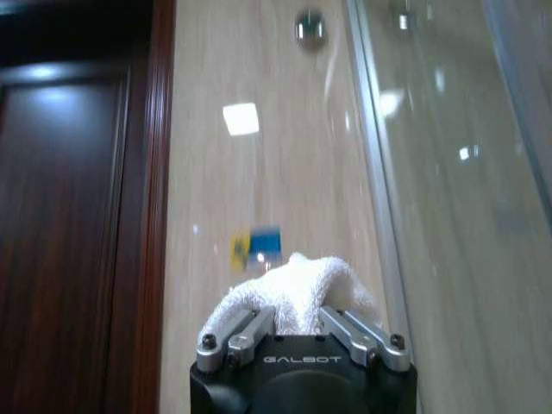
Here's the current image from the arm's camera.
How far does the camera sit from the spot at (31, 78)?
about 920 millimetres

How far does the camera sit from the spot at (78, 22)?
about 866 millimetres

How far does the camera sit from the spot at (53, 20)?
about 855 millimetres

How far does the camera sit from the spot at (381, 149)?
about 628 millimetres

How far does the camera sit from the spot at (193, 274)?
about 620 millimetres

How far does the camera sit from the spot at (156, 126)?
about 714 millimetres

